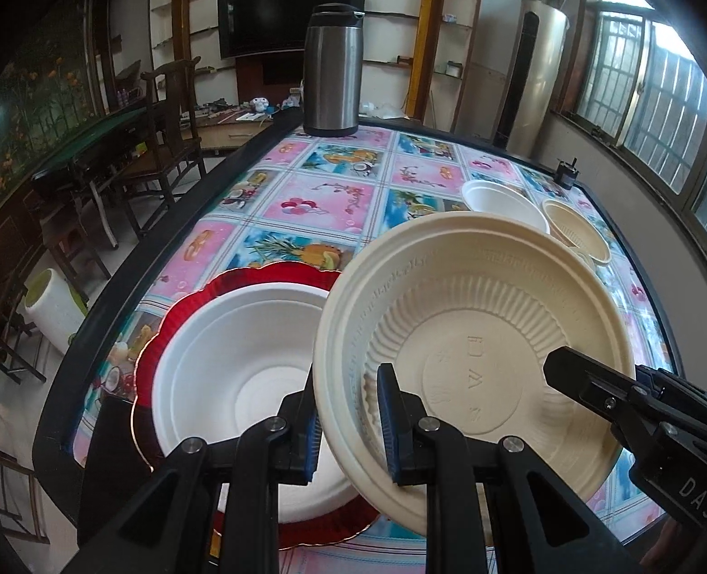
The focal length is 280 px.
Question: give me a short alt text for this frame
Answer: Gripper and bowls at a patterned dining table

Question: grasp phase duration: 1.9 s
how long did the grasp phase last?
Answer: 1.9 s

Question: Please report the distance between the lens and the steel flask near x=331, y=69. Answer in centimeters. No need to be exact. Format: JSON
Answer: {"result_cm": 43}

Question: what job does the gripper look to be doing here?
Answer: moving or stacking bowls

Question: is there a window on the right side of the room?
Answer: yes

